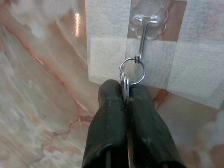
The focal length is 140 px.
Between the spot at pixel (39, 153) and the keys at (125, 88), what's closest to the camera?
keys at (125, 88)
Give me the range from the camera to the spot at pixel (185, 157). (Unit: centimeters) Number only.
11
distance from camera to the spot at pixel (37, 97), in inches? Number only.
7
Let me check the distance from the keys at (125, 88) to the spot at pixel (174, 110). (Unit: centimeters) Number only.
4
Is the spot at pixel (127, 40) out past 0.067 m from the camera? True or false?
true
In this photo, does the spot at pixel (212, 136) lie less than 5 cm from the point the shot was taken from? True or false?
false
